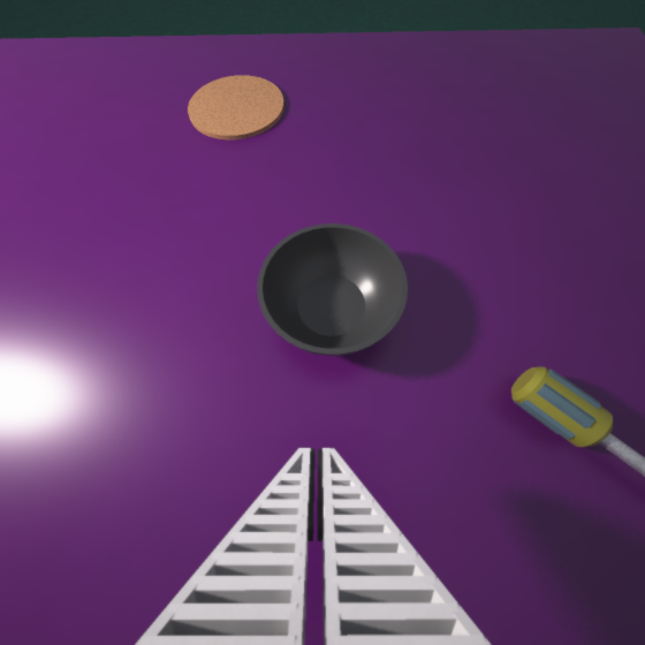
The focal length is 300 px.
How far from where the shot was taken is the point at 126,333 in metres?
0.197

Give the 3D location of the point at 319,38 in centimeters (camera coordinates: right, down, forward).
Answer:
(-0.3, -31.0, 33.3)

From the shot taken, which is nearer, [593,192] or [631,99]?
[593,192]

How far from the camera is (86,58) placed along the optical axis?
324 millimetres

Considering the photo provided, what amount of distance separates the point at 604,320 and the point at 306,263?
195mm

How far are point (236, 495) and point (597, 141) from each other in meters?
0.388

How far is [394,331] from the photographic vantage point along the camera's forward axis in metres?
0.195

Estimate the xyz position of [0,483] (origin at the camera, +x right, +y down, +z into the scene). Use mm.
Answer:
(-172, 86, 163)

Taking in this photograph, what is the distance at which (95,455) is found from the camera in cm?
16.8

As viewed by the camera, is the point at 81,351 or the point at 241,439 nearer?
the point at 241,439

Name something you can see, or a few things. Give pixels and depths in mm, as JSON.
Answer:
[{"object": "screwdriver", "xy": [570, 412], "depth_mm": 150}, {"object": "bowl", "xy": [332, 289], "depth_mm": 203}, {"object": "coaster", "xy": [236, 107], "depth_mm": 281}]

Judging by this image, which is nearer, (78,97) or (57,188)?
(57,188)

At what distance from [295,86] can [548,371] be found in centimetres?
32.6

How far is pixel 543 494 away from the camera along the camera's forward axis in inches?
6.20

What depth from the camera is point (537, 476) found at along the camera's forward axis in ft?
0.528

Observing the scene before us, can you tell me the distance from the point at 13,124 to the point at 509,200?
44.2 centimetres

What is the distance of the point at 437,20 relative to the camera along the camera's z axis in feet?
6.533

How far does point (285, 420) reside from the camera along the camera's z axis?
0.570 feet
